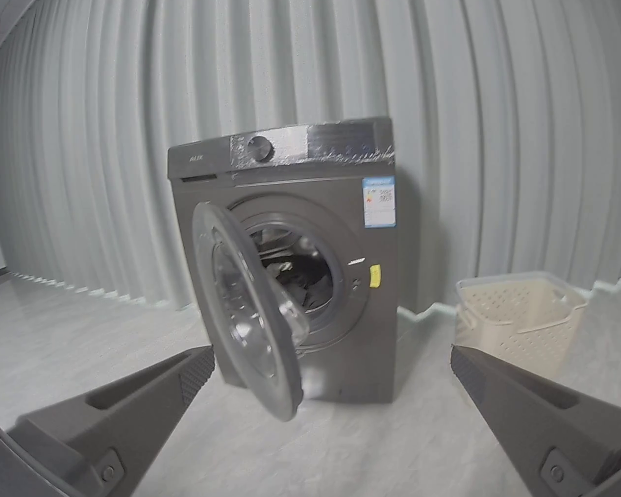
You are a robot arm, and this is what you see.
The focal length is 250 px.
| depth to point (342, 242) | 589 mm. |
| straight-line distance the machine at (287, 257) to the basket at (522, 319) | 892 mm. |
| point (125, 199) rearward offset from point (432, 384) | 509 mm. |
| proximity winner the machine at (287, 257) vs point (94, 191) | The machine at (287, 257). |
| the basket at (522, 319) depth estimate | 750 mm. |
| point (471, 42) ↔ point (204, 87) distance | 1237 mm. |
| point-to-point distance point (94, 191)–point (125, 199) | 331 mm. |
| farther from camera (point (119, 167) vs point (204, 87)) | Point (119, 167). |
